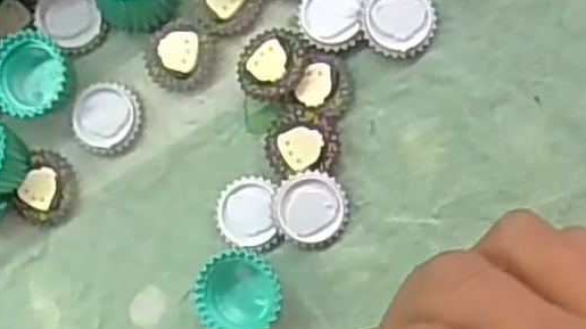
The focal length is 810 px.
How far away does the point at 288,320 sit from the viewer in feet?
0.994

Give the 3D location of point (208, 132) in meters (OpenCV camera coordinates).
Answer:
(-0.032, -0.012, 0.321)

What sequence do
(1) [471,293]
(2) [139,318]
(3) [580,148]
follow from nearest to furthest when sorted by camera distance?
(1) [471,293] < (3) [580,148] < (2) [139,318]

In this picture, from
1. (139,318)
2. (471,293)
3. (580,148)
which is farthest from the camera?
(139,318)

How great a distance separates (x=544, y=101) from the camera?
29.2 cm

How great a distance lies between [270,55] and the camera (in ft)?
1.017

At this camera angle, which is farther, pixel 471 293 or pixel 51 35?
pixel 51 35

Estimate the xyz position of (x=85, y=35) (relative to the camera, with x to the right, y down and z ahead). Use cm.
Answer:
(-8.1, -5.0, 33.2)

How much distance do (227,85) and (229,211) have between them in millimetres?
49

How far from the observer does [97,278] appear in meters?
0.321

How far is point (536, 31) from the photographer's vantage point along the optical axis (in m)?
0.297

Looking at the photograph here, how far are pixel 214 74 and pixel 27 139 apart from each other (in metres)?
0.079

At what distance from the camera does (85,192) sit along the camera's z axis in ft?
1.070

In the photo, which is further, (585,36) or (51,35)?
(51,35)

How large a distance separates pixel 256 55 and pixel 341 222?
71mm

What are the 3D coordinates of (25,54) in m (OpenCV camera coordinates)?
(-0.104, -0.043, 0.332)

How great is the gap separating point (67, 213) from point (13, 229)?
0.024m

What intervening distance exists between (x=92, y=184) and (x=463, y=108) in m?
0.147

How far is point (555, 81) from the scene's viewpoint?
0.958 ft

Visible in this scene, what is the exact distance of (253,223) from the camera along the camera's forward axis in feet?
1.002

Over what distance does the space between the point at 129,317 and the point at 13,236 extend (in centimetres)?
5.8

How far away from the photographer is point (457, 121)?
11.75 inches
